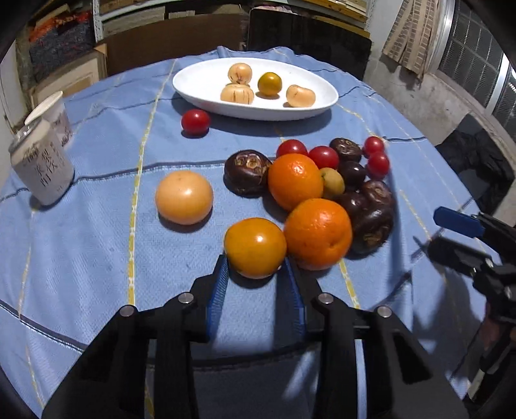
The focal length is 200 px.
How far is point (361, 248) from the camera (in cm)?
13.1
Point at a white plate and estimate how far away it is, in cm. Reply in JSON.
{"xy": [201, 82], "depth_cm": 27.3}
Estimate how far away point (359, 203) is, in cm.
13.8
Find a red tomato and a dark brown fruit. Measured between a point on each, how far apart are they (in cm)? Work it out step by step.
Red tomato: pixel (291, 146), depth: about 17.0 cm
Dark brown fruit: pixel (246, 168), depth: about 15.4 cm
Gap across the image: about 4.6 cm
Depth gap = 17.0 - 15.4 = 1.6 cm
Total distance = sqrt(gap across the image^2 + depth gap^2) = sqrt(4.6^2 + 1.6^2) = 4.9 cm
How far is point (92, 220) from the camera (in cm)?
13.5
